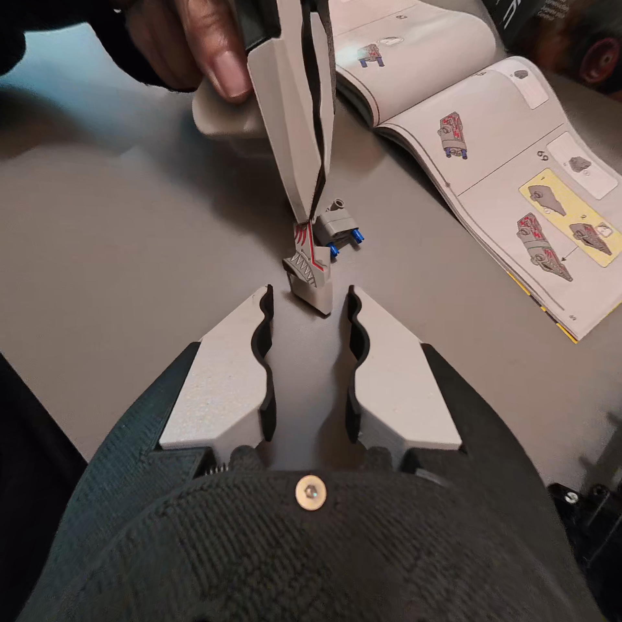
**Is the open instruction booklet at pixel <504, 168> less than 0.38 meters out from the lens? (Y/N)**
Y

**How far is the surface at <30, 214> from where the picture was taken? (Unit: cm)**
about 16.3 centimeters

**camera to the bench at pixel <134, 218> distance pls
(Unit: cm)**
about 16.6 centimeters

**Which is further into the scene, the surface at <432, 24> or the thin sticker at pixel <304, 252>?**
the surface at <432, 24>

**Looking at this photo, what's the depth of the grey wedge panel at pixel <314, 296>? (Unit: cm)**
about 14.7 centimeters

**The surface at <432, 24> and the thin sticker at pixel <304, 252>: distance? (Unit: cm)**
about 23.7 centimeters

